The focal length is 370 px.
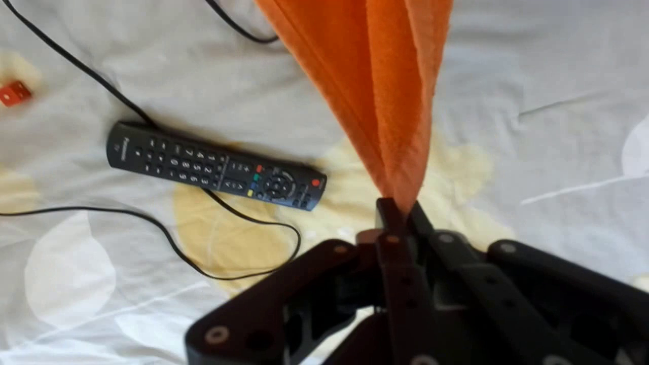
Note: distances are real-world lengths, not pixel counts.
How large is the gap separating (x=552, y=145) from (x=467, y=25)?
19.8 cm

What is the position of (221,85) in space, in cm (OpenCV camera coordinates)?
(-9.5, -8.9, 33.5)

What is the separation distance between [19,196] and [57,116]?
10.2 centimetres

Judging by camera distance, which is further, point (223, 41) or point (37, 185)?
point (37, 185)

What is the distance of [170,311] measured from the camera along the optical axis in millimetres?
503

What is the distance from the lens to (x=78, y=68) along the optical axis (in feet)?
1.008

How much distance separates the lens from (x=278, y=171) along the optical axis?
0.385 meters

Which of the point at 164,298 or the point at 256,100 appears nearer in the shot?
the point at 256,100

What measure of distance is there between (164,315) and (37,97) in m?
0.316

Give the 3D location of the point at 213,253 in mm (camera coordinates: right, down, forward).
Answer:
(-140, 85, 456)

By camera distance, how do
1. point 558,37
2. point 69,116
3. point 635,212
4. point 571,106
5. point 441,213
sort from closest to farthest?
point 69,116 → point 558,37 → point 571,106 → point 441,213 → point 635,212

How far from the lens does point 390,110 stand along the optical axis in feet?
0.576

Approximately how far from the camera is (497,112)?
15.72 inches

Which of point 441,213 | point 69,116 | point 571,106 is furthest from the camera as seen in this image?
point 441,213

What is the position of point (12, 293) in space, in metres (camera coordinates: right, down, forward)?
(-0.370, 0.130, 0.439)

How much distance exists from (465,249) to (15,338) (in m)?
0.602

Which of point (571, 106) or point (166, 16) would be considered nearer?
point (166, 16)

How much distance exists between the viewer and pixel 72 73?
0.309 m

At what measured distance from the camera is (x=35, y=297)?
1.469ft

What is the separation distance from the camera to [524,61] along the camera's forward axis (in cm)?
36.8

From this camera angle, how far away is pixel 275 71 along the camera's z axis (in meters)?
0.335

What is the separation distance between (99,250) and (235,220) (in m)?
0.156

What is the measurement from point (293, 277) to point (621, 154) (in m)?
0.524
